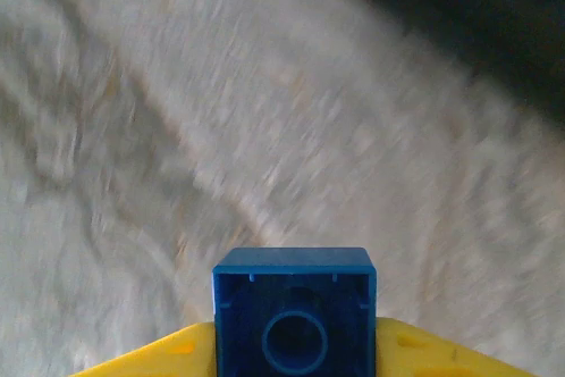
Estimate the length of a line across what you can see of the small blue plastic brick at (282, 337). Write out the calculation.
Physical size ≈ 2.9 cm
Opposite edges: (217, 337), (373, 337)
Size in pixels = 373 − 217 = 156 px
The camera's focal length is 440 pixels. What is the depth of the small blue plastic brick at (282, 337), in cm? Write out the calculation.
Depth = focal length × physical size ÷ size in pixels = 440 × 2.9 ÷ 156 = 8.2 cm
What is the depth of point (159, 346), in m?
0.079
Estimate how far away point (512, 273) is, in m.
0.163
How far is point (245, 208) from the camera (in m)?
0.173
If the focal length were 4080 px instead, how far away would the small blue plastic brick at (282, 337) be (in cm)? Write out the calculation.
Depth = focal length × physical size ÷ size in pixels = 4080 × 2.9 ÷ 156 = 75.8 cm
